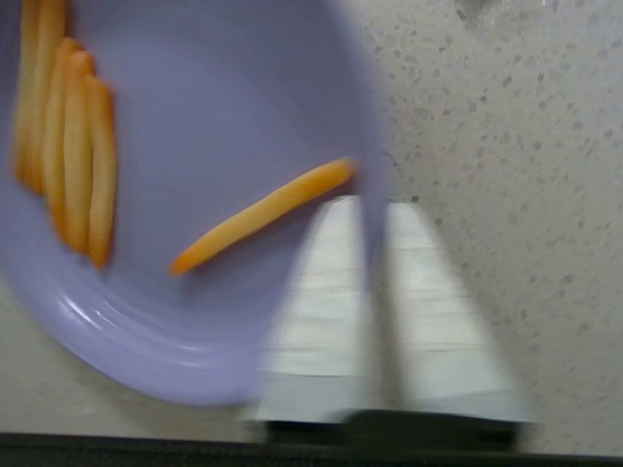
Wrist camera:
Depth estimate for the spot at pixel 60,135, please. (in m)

The z-distance from the camera to the spot at pixel 60,135 is 0.199 m.

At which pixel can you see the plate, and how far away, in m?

204,130, 0.177 m

